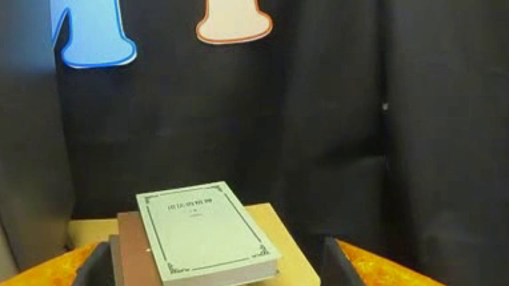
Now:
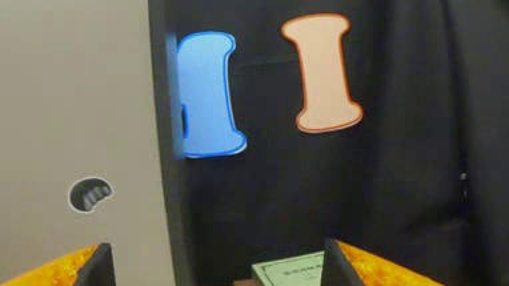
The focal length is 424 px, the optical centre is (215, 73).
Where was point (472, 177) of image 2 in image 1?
[393, 107]
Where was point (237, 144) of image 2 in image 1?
[126, 54]
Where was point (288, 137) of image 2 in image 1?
[186, 49]
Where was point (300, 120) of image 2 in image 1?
[200, 29]
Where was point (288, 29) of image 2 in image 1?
out of view
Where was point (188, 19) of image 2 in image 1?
out of view
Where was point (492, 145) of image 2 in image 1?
[418, 73]
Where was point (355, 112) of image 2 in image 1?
[263, 24]
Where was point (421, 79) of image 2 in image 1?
out of view
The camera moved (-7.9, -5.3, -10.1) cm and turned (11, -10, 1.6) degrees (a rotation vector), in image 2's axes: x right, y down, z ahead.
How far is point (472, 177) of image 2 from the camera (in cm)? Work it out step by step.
Same point in image 1: (393, 107)
Lens distortion: too large to triangulate
Estimated depth ≈ 80.9 cm
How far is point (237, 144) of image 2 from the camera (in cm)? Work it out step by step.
Same point in image 1: (126, 54)
Lens distortion: too large to triangulate
Estimated depth ≈ 92.7 cm
